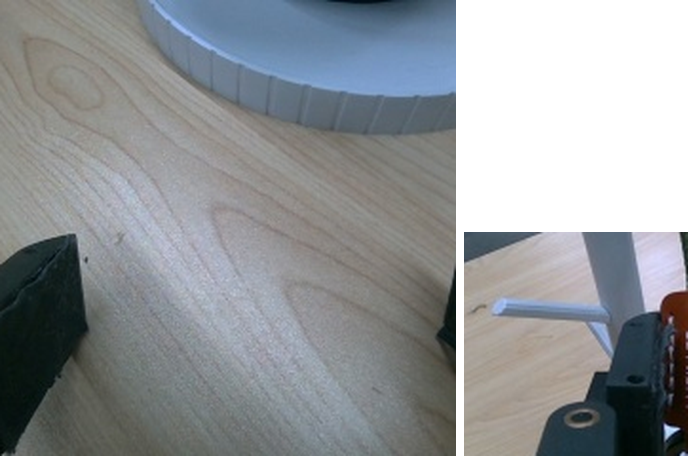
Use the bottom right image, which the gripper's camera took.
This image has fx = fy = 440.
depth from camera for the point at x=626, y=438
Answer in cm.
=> approximately 7.8 cm
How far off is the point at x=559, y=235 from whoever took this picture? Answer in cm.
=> approximately 54.9 cm
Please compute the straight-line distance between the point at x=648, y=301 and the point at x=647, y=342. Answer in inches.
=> approximately 13.4 in
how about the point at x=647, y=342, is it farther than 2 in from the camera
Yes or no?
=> yes
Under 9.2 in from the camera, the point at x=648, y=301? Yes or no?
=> no
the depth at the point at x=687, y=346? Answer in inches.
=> approximately 3.8 in
